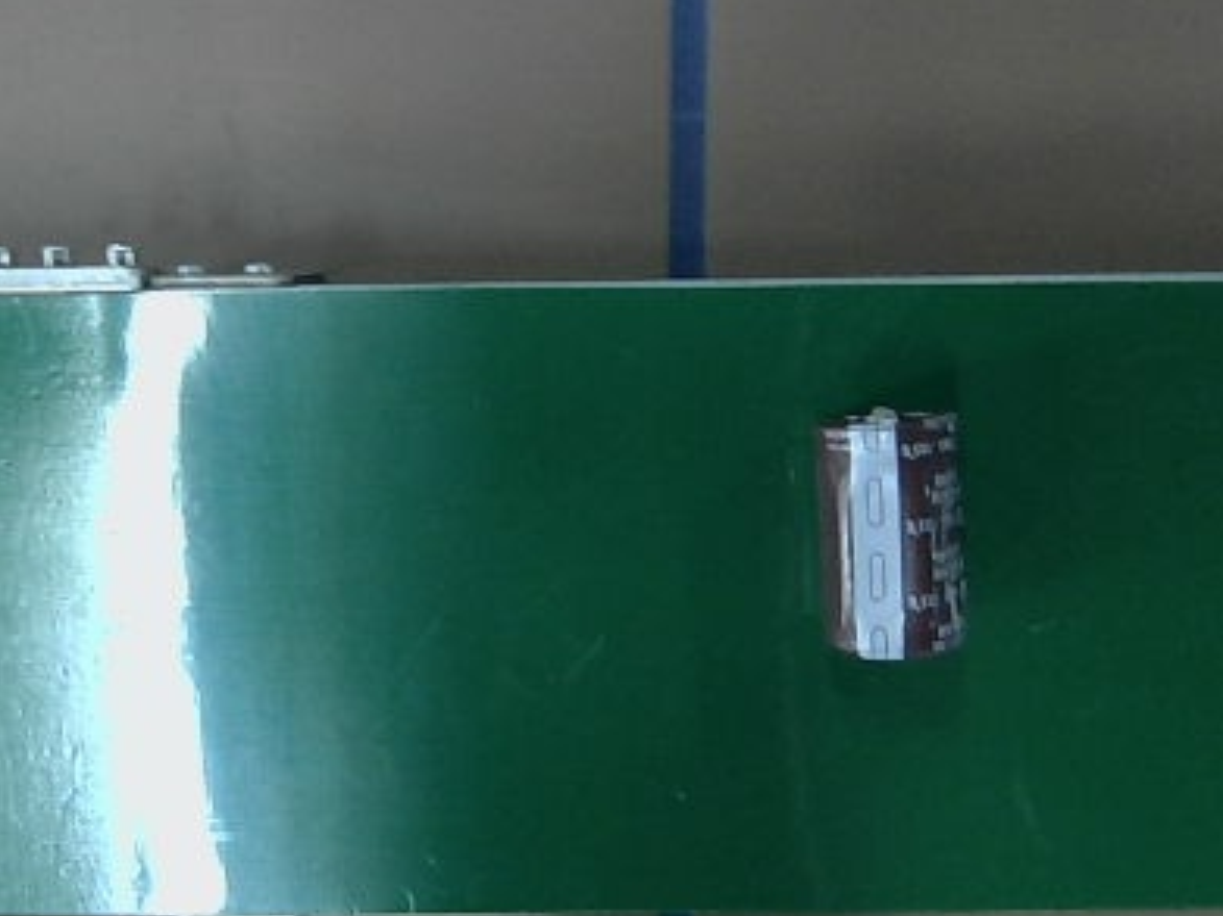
- the capacitor len: 5.5 centimeters
- the capacitor - width: 3.0 centimeters
- the capacitor depth value: 32.1 centimeters
